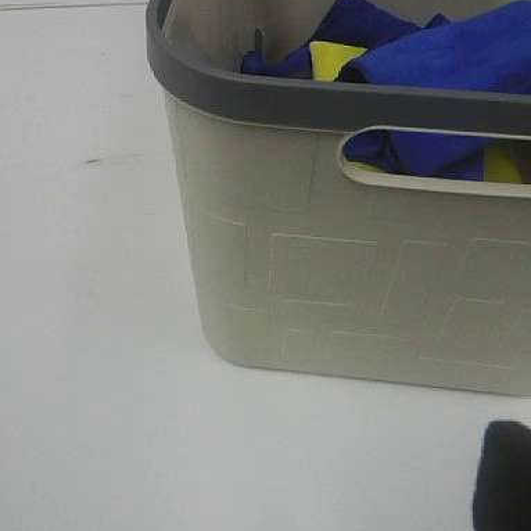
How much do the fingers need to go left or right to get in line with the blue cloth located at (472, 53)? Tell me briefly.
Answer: 15.4 cm right, more or less.
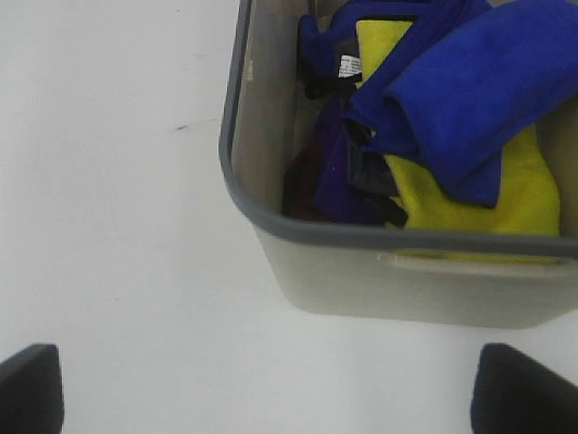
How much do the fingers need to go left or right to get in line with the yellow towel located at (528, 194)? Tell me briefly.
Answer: 19.0 cm right, more or less.
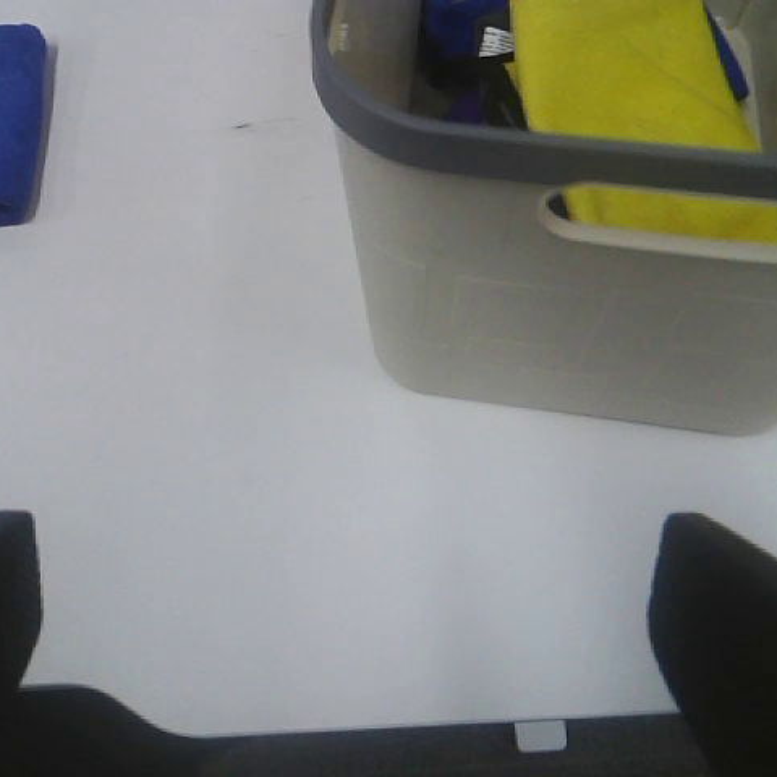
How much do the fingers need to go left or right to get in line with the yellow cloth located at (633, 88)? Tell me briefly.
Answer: 16.3 cm right, more or less.
